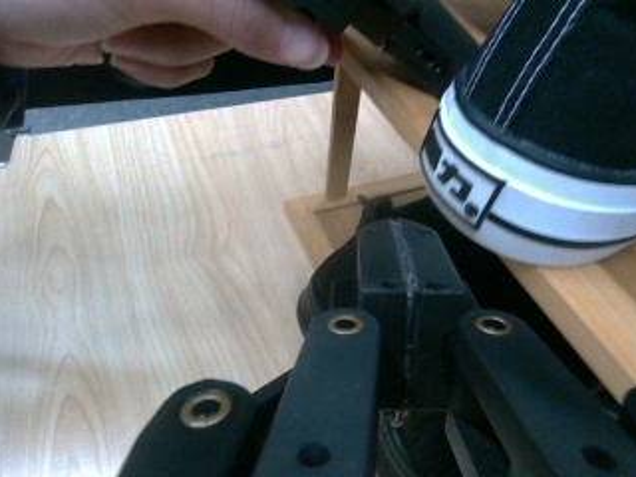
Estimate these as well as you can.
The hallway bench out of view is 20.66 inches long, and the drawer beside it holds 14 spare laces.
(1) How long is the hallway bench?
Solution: 20.66 inches
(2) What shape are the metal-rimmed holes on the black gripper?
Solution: Round
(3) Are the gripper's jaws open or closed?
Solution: The gripper's jaws look closed, meeting in the middle.
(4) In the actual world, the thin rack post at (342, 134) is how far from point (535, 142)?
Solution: 0.239 m
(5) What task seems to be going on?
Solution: Placing shoes on a rack
